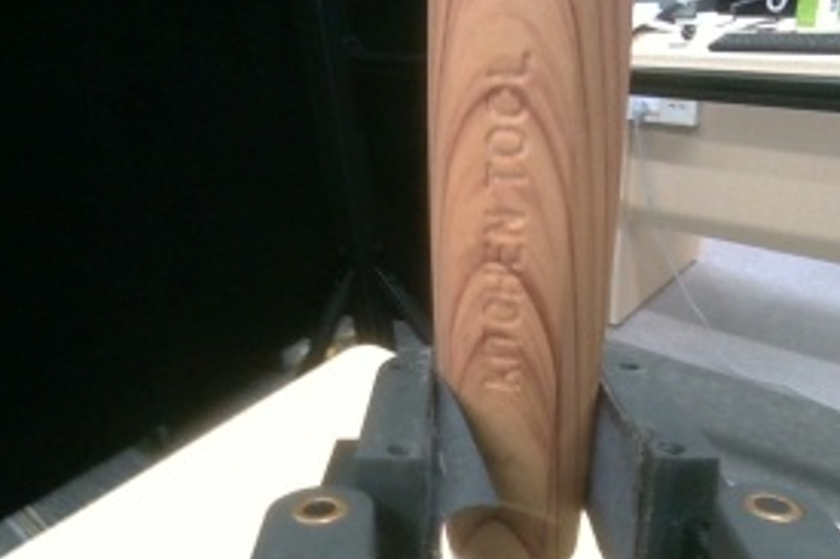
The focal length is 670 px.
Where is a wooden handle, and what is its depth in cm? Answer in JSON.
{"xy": [526, 44], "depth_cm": 7.6}
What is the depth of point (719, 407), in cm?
149.3
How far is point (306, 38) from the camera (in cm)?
124.4
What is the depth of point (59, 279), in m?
1.10
